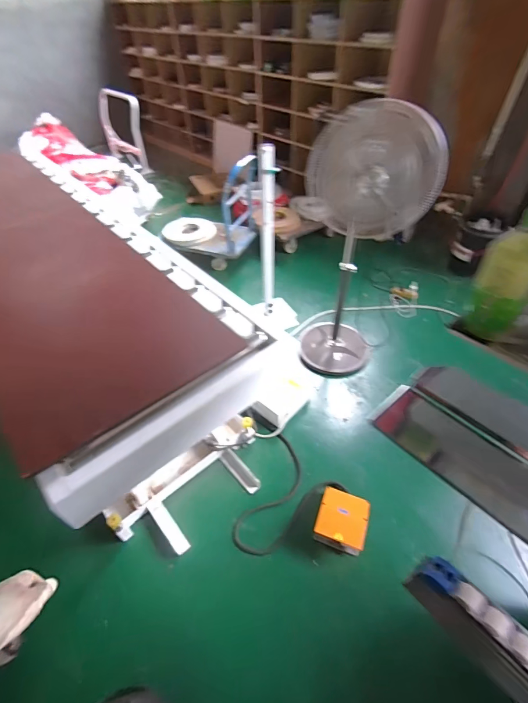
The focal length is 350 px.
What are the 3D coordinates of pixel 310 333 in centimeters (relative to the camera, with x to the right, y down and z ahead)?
(30.8, -11.7, 232.9)

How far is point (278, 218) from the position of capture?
8.911 ft

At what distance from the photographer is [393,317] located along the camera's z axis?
2.420m

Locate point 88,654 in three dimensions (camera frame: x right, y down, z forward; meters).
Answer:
(-0.577, 0.994, 1.162)

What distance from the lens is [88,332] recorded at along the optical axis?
1022 mm

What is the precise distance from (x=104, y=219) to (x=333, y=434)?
4.801 feet

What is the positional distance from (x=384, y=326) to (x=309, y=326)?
1.834 feet

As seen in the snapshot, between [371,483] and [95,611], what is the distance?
1.155 meters

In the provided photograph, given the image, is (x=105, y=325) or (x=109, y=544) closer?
(x=105, y=325)

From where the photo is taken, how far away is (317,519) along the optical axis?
1365mm

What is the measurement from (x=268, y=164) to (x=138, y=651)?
200.2 cm

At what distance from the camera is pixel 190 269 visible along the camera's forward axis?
1.327 meters

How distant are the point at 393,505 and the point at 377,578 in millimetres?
280

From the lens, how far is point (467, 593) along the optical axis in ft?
1.718

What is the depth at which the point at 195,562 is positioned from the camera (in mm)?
1356

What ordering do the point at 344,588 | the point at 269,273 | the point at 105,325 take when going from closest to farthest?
the point at 105,325 < the point at 344,588 < the point at 269,273

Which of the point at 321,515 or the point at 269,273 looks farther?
the point at 269,273

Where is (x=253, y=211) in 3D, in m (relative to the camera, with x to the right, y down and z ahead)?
(-0.082, -1.062, 2.692)

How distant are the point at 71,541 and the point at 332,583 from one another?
1.009m

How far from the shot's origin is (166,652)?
1.187 m

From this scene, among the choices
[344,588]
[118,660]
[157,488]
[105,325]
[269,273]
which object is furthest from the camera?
[269,273]

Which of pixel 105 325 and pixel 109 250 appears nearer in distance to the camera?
pixel 105 325

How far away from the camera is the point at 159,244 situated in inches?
57.97
